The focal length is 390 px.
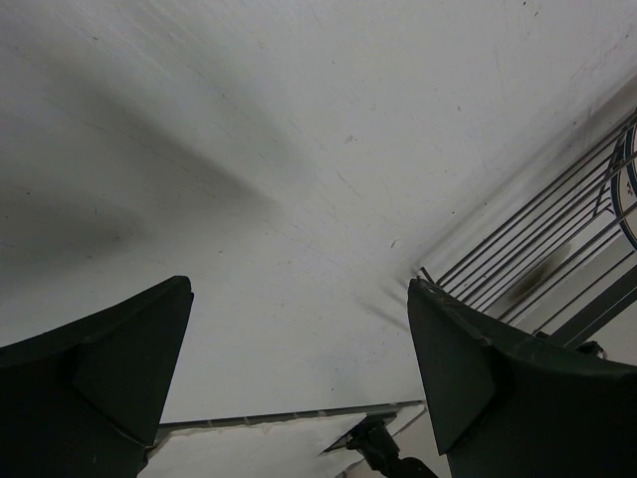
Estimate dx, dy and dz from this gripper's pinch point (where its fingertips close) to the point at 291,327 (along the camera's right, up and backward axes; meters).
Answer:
(-0.010, -0.047, -0.145)

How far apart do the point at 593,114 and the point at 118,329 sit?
1.262 feet

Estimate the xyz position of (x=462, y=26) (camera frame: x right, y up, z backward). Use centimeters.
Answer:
(7.0, 10.0, -18.0)

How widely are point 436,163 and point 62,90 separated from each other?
202 mm

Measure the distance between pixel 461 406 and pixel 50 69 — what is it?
0.469 ft

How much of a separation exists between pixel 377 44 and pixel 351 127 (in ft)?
0.13

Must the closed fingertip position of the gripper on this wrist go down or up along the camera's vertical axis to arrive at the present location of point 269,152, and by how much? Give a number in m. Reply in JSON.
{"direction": "up", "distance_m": 0.056}

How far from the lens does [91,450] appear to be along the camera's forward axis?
0.278ft

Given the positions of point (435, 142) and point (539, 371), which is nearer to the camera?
point (539, 371)

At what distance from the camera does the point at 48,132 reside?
120 millimetres

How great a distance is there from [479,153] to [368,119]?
11.7 centimetres

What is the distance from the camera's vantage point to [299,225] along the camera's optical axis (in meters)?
0.22

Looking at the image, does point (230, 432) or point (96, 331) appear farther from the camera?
point (230, 432)

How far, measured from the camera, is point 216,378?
0.29 metres

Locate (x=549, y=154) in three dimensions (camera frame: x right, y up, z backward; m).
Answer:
(0.204, 0.075, -0.331)

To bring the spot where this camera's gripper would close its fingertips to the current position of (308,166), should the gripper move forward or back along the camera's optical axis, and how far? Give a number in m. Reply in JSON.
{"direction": "forward", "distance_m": 0.040}

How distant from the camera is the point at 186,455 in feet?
1.14

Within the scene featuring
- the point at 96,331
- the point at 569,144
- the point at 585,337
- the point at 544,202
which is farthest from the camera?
the point at 544,202

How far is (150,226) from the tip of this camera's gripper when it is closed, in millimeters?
68

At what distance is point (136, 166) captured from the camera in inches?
5.62

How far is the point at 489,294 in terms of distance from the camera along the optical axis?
54.0 cm

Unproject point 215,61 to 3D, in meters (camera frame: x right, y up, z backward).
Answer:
(-0.032, 0.061, -0.132)

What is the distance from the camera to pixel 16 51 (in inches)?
4.04

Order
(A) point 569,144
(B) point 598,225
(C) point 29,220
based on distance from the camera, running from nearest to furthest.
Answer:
(C) point 29,220
(A) point 569,144
(B) point 598,225

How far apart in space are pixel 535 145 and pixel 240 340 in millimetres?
269

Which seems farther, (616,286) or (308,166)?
(616,286)

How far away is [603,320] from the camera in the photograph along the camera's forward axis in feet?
0.81
